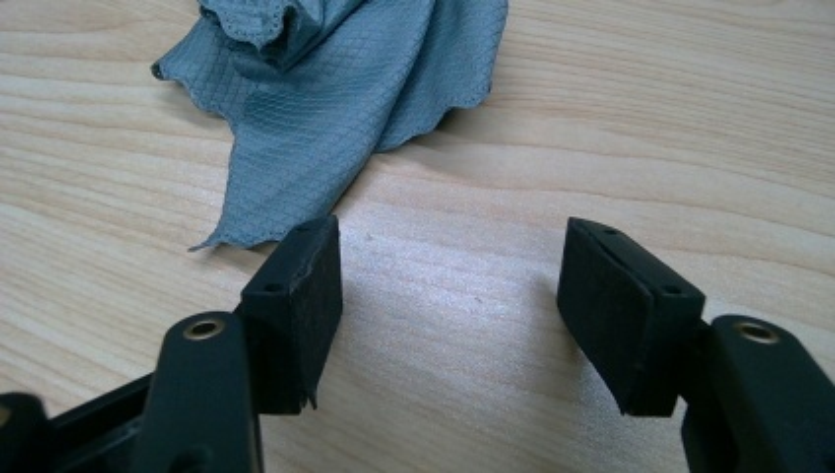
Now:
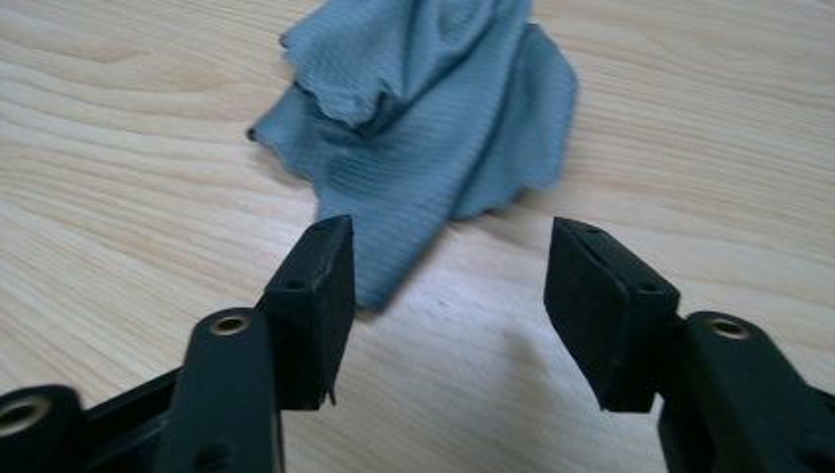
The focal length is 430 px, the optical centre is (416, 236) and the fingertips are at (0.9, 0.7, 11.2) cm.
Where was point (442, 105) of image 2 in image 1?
[365, 30]
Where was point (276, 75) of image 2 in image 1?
[190, 12]
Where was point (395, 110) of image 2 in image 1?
[315, 37]
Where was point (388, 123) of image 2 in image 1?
[308, 52]
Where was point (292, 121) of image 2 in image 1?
[202, 54]
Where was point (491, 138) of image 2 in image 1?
[417, 62]
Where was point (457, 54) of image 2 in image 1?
out of view
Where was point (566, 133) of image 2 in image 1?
[495, 50]
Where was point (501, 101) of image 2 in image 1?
[427, 22]
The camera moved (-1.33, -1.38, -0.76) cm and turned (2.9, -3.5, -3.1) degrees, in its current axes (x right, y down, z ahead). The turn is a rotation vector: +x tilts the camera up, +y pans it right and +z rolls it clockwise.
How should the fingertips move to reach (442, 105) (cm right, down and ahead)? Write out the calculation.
In image 1: (365, 30)
Lens distortion: small
Without the rotation = (365, 30) rotated by (-2.9, 3.5, 3.1) degrees = (403, 55)
Parallax in y = 55 − 105 = -50 px
Pixels from centre = 55 − 236 = -181 px
Depth = (focal length × move down − pixels from centre × move ahead) / parallax = (430 × (-1.38) − (-181) × (-0.76)) / (-50) = (-593.4 − 137.56) / (-50) = -730.96 / (-50) = 14.6 cm
Right of the camera = (x − centre x) × depth / focal length = (442 − 416) × 14.6 / 430 = 0.9 cm
Down from the camera = (y − centre y) × depth / focal length = (105 − 236) × 14.6 / 430 = -4.4 cm
From the fingertips = (right, down, depth) − fingertips = (0.9, -4.4, 14.6) − (0.9, 0.7, 11.2) = (0.0, -5.1, 3.4) cm
Between the fingers? no
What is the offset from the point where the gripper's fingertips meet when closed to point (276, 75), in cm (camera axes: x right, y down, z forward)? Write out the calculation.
In image 1: (190, 12)
Lens distortion: small
Without the rotation = (190, 12) rotated by (-2.9, 3.5, 3.1) degrees = (239, 34)
Parallax in y = 34 − 75 = -41 px
Pixels from centre = 34 − 236 = -202 px
Depth = (focal length × move down − pixels from centre × move ahead) / parallax = (430 × (-1.38) − (-202) × (-0.76)) / (-41) = (-593.4 − 153.52) / (-41) = -746.92 / (-41) = 18.2 cm
Right of the camera = (x − centre x) × depth / focal length = (276 − 416) × 18.2 / 430 = -5.9 cm
Down from the camera = (y − centre y) × depth / focal length = (75 − 236) × 18.2 / 430 = -6.8 cm
From the fingertips = (right, down, depth) − fingertips = (-5.9, -6.8, 18.2) − (0.9, 0.7, 11.2) = (-6.8, -7.5, 7.0) cm
Between the fingers? no
